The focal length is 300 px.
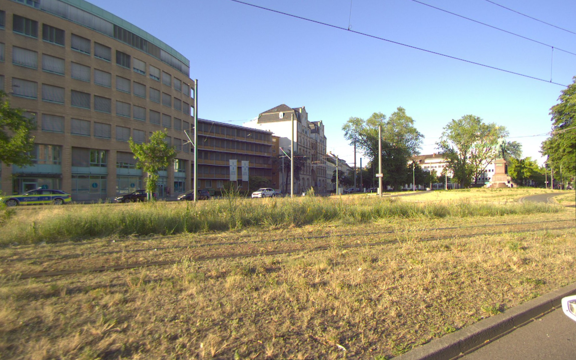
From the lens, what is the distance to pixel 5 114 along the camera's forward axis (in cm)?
947

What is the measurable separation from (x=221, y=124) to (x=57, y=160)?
3631 centimetres

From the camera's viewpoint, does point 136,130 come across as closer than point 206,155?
Yes

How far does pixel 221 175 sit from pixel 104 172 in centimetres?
3039

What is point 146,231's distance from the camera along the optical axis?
872 centimetres

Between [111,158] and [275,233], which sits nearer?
[275,233]

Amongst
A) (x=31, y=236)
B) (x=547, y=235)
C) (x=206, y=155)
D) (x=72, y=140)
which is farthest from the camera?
(x=206, y=155)

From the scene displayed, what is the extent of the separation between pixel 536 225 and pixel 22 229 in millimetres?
15553

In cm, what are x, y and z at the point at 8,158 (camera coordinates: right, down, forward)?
(-910, -74, 954)

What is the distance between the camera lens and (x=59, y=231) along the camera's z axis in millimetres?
7878

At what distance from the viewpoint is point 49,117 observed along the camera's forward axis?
3638cm

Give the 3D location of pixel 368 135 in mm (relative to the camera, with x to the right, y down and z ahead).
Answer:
(19510, -11257, 73861)

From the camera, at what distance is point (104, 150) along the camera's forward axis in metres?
41.9

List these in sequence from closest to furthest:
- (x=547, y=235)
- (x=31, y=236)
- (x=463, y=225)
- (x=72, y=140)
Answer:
(x=31, y=236), (x=547, y=235), (x=463, y=225), (x=72, y=140)

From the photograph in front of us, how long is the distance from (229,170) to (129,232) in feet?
166

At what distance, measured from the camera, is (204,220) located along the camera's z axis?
9.47m

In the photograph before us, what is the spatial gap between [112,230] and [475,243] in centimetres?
949

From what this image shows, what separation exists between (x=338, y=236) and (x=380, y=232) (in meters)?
1.31

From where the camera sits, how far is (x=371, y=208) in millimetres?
12322

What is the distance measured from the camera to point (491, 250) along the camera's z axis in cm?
622

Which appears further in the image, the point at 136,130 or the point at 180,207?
the point at 136,130

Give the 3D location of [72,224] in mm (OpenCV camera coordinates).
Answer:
(-6006, 1118, 8142)

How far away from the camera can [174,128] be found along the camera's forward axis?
5328cm
